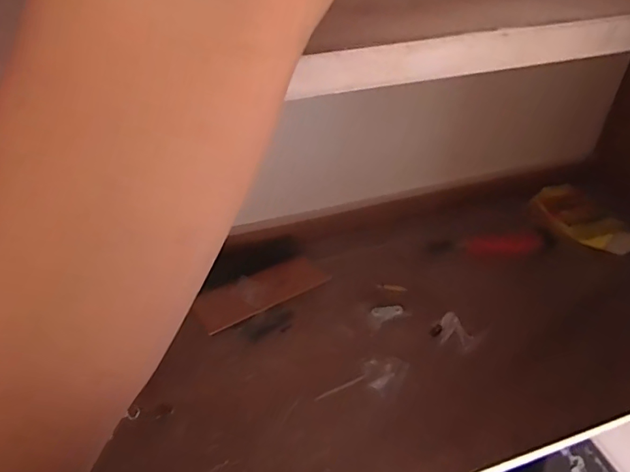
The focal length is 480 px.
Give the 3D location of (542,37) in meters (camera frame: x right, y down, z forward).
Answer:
(0.104, -0.091, 0.219)

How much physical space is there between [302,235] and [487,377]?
1.080ft

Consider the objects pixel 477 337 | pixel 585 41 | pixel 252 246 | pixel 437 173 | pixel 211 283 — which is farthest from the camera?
pixel 437 173

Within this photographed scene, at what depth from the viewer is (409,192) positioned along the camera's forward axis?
2.598 feet

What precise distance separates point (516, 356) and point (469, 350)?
0.051 m

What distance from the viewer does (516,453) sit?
47.2 centimetres

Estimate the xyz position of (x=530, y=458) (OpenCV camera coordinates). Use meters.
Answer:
(0.211, 0.219, 0.471)

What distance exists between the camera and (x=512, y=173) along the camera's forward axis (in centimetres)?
80.4

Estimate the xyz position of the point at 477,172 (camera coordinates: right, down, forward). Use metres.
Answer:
(0.270, -0.106, 0.800)

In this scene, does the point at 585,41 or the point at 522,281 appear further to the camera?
the point at 522,281

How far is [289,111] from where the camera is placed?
617 millimetres

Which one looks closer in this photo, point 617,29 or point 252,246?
point 617,29

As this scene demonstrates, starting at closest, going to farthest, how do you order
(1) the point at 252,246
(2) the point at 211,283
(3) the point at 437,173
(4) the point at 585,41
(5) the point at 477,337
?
(4) the point at 585,41 → (5) the point at 477,337 → (2) the point at 211,283 → (1) the point at 252,246 → (3) the point at 437,173

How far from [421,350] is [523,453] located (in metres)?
0.145

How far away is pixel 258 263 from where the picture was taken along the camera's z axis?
0.674 m

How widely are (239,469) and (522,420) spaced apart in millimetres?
290

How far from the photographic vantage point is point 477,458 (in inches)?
18.44

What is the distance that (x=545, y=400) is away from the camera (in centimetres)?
50.6

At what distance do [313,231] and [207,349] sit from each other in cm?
26.4

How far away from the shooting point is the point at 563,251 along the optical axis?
2.235 feet

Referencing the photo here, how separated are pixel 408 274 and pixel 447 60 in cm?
48.0

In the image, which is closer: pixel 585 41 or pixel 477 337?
pixel 585 41

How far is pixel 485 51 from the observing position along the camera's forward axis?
0.692 feet
